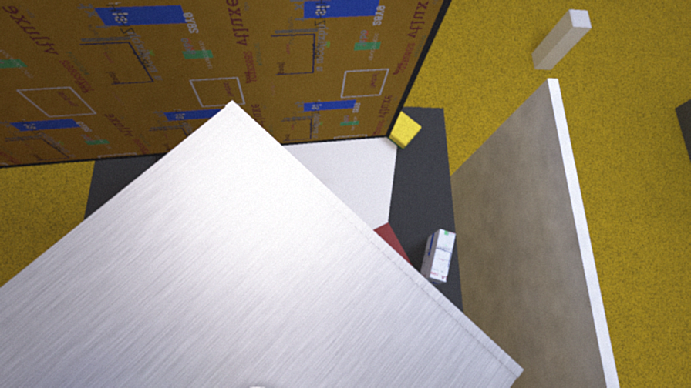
> The box @ x=437, y=256 is how far from pixel x=462, y=265?
1: 53.4 cm
2: 112.3 cm
1
> please estimate depth for pixel x=67, y=352
1: 6.1 cm
2: 15.2 cm
3: 23.9 cm
4: 9.6 cm
3
> How far into the scene is pixel x=433, y=269, counting from the camera?
1: 138.4 cm
2: 66.8 cm
3: 32.2 cm
2
> Any idea how far pixel x=158, y=239 is from the monitor @ x=198, y=65?
1: 23.1 cm
2: 16.0 cm
3: 7.6 cm
4: 11.0 cm
1
> I want to know how far the monitor @ x=198, y=65 is from the camera.
1: 42.3 cm
2: 116.3 cm
3: 59.3 cm
4: 83.0 cm
1
